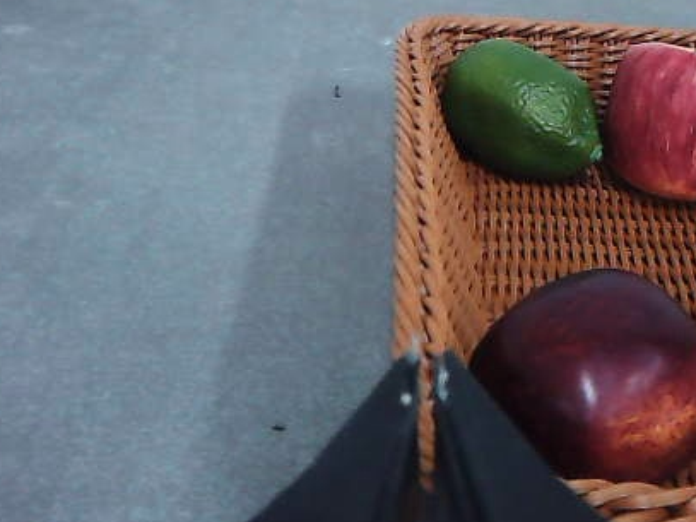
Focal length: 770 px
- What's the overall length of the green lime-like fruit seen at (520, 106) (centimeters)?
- I'd guess 8.3 cm.
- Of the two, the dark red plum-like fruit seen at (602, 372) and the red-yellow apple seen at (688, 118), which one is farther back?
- The red-yellow apple is further.
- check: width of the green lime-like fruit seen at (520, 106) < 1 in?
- no
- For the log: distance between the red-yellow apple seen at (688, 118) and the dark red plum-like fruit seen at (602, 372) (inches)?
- Around 6.5 in, point to point.
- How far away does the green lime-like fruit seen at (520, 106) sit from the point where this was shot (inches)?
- The depth is 13.7 in.
